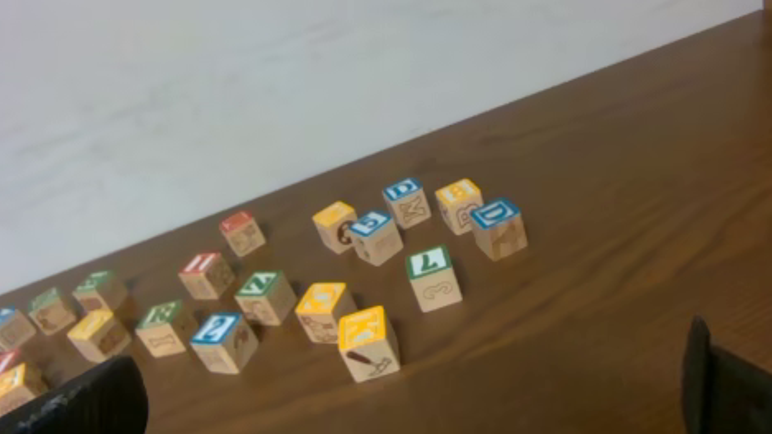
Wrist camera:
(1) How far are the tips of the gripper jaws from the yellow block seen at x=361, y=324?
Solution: 24.2 centimetres
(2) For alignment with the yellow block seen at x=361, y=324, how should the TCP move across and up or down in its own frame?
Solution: 2.8 centimetres to the left; 13.3 centimetres down
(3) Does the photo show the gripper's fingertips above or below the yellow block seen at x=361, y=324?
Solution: below
